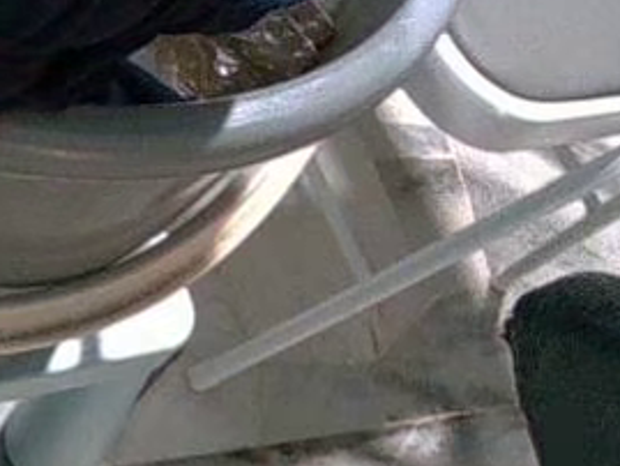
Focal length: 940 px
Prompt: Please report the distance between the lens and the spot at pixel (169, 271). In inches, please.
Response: 14.9 in

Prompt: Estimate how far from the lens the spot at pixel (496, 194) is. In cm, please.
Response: 121.2 cm

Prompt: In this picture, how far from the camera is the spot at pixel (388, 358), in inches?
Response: 40.2 in

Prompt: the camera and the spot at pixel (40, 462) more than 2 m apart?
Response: nope

